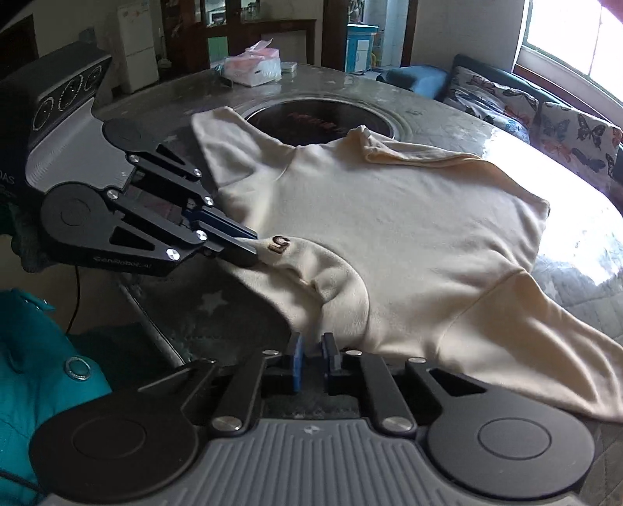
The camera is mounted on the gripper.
Operator: If I'm looking through this camera, how far away is the spot at column 517, row 296? Use a full sentence.
Robot: The spot at column 517, row 296 sits 0.201 meters from the camera.
Operator: camera to the spot at column 278, row 40 longer than camera to the spot at column 287, row 340?
Robot: yes
Operator: The spot at column 472, row 401 or the spot at column 476, row 87, which one's closer? Use a full sentence.
Robot: Between the spot at column 476, row 87 and the spot at column 472, row 401, the one closer to the camera is the spot at column 472, row 401.
Operator: How far apart are the spot at column 324, row 46 and the spot at column 476, row 87 in real space, point to point? Reply in plain English.
Robot: Straight-line distance, the spot at column 324, row 46 to the spot at column 476, row 87: 1.503 meters.
